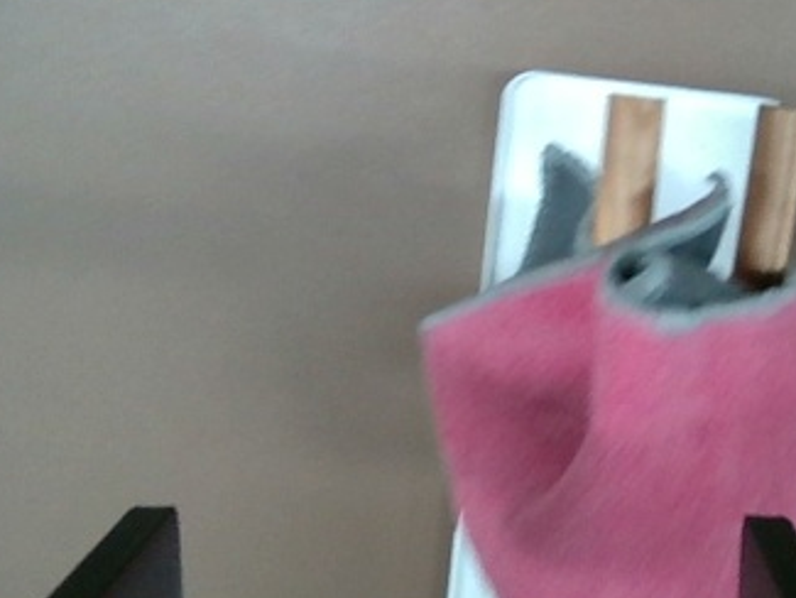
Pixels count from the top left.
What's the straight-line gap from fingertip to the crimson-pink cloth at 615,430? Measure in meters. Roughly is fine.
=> about 0.06 m
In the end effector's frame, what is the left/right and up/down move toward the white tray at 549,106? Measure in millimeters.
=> right by 20 mm; up by 83 mm
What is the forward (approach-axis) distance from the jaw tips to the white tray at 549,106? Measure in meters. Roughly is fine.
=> about 0.20 m
